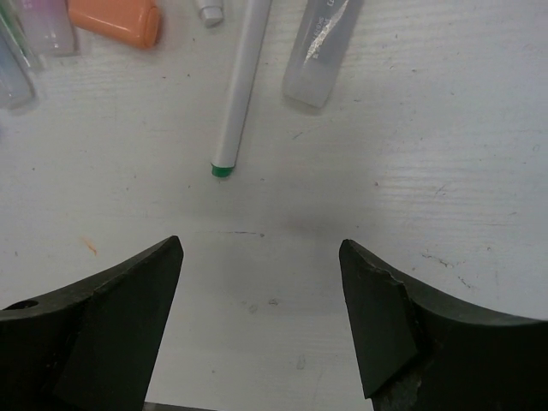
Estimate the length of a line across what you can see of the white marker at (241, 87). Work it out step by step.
True size ≈ 1.1 cm
Edges: (230, 85), (251, 90)
Size in the image = √((251 - 230)² + (90 - 85)²) = 22 px
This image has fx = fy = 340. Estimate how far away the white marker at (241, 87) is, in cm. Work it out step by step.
Depth = focal length · true size / size in the image = 340 · 1.1 / 22 = 17.0 cm
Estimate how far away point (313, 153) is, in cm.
18.1
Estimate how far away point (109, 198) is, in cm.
21.2
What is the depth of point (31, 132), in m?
0.204
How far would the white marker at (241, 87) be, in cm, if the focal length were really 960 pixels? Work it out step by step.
Depth = focal length · true size / size in the image = 960 · 1.1 / 22 = 48.0 cm
